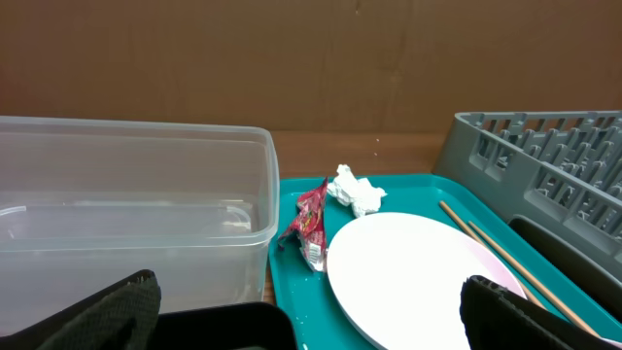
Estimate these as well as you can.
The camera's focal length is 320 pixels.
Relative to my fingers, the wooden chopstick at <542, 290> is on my right.
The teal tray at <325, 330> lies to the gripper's right.
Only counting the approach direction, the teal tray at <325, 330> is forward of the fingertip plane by 10.6 centimetres.
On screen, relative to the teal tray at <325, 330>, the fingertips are higher.
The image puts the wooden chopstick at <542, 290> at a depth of 32.3 centimetres.
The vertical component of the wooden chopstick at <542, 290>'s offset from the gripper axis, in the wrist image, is 17.6 centimetres down.
